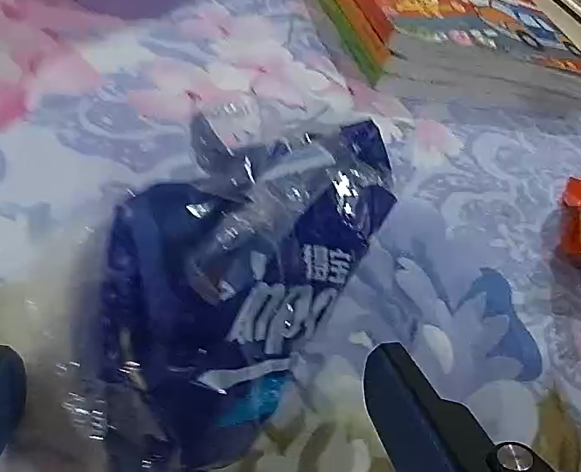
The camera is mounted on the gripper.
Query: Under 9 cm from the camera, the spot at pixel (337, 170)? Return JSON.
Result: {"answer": false}
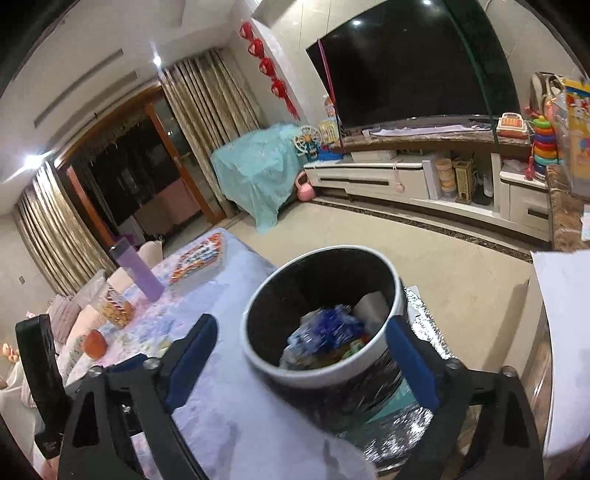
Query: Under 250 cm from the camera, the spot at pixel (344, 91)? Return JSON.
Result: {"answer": true}
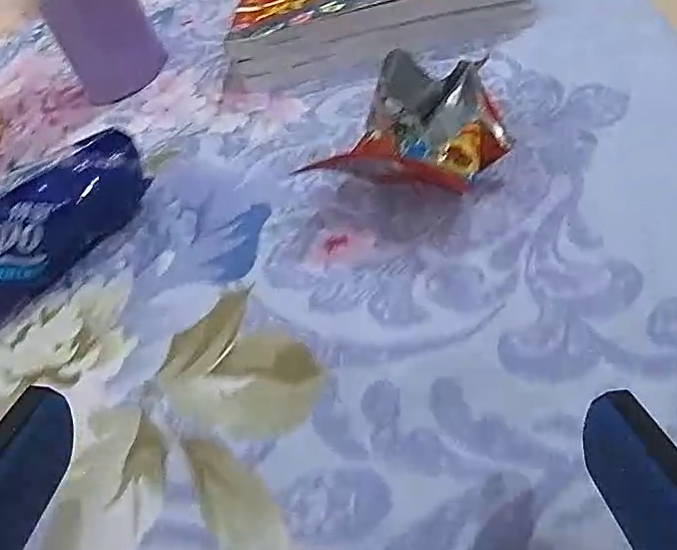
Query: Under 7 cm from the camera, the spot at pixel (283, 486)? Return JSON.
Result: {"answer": false}
